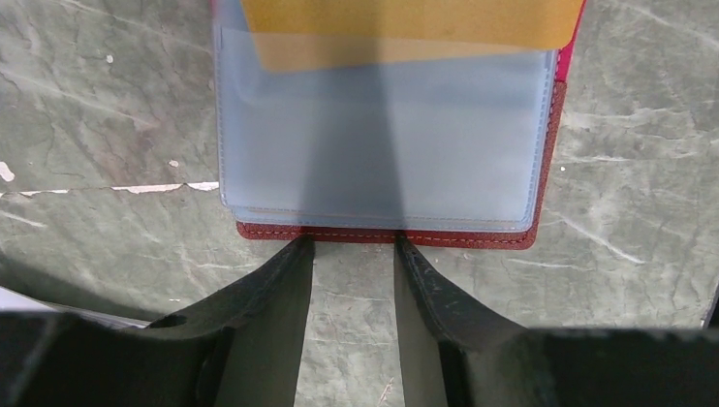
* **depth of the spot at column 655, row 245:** 0.15 m
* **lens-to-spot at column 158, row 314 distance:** 0.17 m
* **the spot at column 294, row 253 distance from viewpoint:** 0.12 m
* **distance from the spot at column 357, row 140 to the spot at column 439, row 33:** 0.04 m
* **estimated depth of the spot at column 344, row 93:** 0.12 m
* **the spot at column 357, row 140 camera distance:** 0.12 m
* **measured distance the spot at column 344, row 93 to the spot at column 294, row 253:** 0.05 m
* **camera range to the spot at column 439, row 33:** 0.11 m
